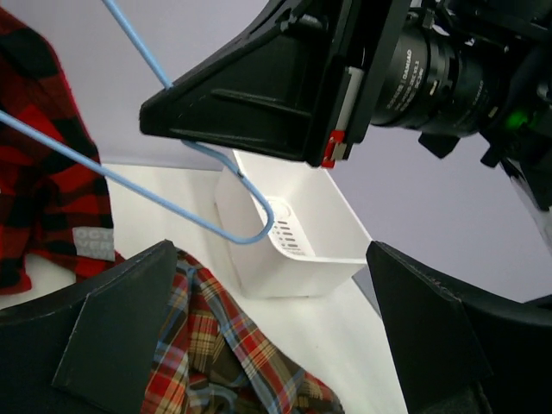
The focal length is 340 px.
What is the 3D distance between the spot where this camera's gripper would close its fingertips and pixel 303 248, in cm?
68.4

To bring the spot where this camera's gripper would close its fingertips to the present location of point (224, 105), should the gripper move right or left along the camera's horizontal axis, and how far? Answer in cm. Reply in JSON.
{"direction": "left", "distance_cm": 2.4}

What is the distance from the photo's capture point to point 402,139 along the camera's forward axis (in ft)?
2.84

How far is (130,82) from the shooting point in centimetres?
64.4

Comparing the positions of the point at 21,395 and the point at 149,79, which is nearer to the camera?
the point at 21,395

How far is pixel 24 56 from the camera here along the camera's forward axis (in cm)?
27.1

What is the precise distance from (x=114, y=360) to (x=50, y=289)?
486mm

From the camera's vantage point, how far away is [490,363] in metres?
0.07

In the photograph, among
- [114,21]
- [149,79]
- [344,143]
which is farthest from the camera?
[149,79]

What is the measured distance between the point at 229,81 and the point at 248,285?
520 millimetres

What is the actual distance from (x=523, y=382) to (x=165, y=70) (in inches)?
28.55

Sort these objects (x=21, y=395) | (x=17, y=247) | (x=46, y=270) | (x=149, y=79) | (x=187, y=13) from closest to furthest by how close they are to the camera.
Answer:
1. (x=21, y=395)
2. (x=17, y=247)
3. (x=46, y=270)
4. (x=187, y=13)
5. (x=149, y=79)

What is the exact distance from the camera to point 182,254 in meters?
0.49

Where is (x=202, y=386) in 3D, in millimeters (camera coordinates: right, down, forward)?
(-93, 218, 412)

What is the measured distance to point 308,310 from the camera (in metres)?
0.72

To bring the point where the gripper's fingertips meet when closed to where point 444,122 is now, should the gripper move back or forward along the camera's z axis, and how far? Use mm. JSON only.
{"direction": "forward", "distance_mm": 55}

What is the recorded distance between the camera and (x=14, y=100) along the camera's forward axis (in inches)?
11.48

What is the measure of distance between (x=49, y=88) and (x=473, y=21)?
12.85 inches

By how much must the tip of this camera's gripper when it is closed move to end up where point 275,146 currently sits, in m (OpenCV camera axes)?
(0.001, -0.053, 0.027)

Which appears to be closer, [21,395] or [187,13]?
[21,395]

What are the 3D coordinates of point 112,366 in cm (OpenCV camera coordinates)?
(-4.6, 4.4, 9.3)

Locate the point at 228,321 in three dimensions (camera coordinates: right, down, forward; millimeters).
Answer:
(-68, 154, 464)

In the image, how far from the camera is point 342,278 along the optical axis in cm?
69.3

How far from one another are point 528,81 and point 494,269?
644mm

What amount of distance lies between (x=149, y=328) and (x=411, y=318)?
3.54 inches

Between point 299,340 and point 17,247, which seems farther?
point 299,340

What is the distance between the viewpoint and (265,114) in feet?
0.56
